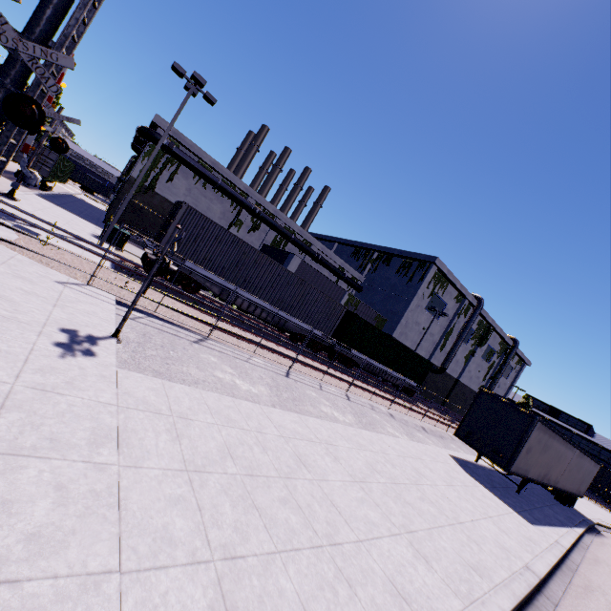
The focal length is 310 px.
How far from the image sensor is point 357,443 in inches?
355

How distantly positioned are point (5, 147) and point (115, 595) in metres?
8.85

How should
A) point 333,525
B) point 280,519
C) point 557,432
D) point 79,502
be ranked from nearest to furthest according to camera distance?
point 79,502 < point 280,519 < point 333,525 < point 557,432

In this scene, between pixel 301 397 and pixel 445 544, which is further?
pixel 301 397

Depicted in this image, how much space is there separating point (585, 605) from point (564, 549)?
3.21 meters

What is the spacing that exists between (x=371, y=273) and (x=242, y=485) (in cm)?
4176

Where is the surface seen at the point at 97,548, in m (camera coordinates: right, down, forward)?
(-1.81, 2.11, 2.66)

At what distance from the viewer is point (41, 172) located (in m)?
24.3

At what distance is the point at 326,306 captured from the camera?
2077cm

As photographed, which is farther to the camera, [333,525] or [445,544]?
[445,544]

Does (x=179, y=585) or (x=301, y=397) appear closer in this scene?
(x=179, y=585)

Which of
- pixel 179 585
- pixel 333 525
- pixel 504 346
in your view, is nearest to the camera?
pixel 179 585

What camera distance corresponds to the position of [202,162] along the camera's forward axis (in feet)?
99.6

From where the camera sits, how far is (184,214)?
1472 centimetres

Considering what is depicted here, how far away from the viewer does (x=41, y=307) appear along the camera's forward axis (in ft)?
20.3

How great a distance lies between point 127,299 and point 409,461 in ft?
35.0

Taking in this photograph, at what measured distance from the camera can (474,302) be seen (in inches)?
1698

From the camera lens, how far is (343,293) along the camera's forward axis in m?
33.8

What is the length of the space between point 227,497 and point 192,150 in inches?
1240

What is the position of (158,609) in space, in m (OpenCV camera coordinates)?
(-1.19, 2.46, 2.48)

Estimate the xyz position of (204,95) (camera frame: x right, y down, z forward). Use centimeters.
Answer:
(-537, -1117, 1628)

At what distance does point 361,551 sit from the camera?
4.54 m

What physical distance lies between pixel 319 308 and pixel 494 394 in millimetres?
10777
